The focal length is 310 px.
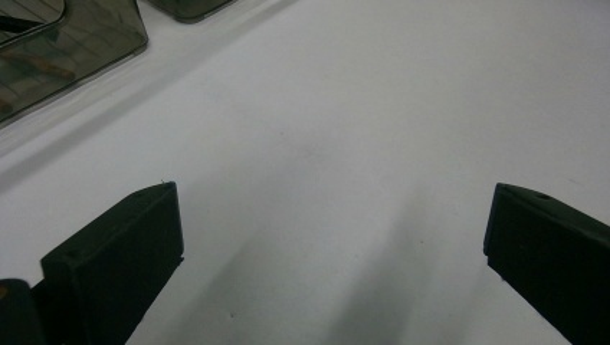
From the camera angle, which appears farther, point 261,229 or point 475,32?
point 475,32

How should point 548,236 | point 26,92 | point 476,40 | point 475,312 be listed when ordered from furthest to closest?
point 476,40
point 26,92
point 475,312
point 548,236

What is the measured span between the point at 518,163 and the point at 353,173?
0.09 meters

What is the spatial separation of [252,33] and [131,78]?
77 millimetres

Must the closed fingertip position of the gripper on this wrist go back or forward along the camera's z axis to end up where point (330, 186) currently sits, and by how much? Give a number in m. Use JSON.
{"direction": "forward", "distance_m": 0.027}

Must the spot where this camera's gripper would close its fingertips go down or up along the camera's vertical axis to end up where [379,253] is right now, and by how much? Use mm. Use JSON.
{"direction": "down", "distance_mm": 25}

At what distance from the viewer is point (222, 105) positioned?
6.35 inches

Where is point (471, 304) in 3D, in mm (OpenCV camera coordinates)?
(62, 49, 117)

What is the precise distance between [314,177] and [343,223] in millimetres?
25

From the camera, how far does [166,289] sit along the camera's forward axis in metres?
0.11

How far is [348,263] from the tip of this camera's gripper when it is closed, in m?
0.03

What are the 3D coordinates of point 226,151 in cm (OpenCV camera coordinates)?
(-3.7, -1.0, 14.6)

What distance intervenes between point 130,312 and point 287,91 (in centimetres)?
13.3

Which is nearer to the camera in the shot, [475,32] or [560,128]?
[560,128]

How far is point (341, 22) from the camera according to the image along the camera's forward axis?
21.5 cm

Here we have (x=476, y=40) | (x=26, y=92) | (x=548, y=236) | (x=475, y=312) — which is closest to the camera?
(x=548, y=236)

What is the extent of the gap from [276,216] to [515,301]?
9.9cm

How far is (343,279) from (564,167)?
138 millimetres

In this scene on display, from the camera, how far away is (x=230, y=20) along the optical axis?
0.20 metres

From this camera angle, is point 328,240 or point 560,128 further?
point 560,128

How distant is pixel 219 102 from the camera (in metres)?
0.16

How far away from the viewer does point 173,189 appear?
3.23 inches

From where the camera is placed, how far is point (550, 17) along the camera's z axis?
0.822ft

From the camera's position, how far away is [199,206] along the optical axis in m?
0.13

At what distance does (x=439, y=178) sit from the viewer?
15.0 cm

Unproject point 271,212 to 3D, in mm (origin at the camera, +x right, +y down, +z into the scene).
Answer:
(-14, 16, 130)

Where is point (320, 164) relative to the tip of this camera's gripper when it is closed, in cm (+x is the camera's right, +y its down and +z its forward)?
(-0.3, -1.1, 3.3)
